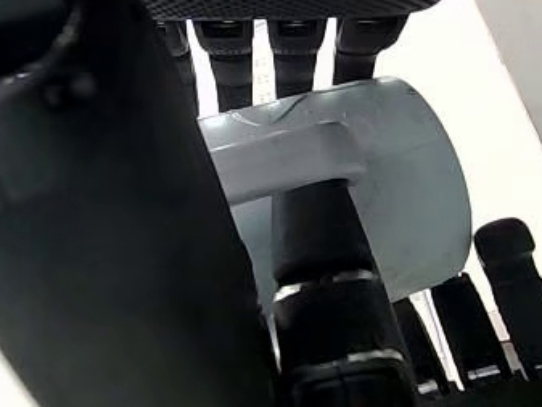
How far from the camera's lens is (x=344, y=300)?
0.309 feet

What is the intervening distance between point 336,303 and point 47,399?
0.052 m

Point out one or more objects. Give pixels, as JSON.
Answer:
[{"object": "cup", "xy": [380, 135]}]

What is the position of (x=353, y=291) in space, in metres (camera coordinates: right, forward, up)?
(0.016, 0.095, -0.017)

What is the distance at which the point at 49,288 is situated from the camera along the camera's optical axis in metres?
0.052

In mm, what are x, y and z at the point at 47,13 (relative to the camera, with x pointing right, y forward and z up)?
(-22, 46, 19)

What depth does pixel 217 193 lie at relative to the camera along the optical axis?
0.212 ft

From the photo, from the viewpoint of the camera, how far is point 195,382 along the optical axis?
0.065 meters

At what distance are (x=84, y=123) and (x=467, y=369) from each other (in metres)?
0.161

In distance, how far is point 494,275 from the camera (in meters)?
0.165

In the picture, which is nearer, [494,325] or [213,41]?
[213,41]

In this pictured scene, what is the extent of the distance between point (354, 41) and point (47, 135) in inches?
3.91

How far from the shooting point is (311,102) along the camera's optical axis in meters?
0.133

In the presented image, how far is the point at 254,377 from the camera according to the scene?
7.4 cm

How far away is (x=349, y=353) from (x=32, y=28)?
0.237 feet

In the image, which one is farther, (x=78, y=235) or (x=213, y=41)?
(x=213, y=41)

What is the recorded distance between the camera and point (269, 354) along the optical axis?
0.088 m
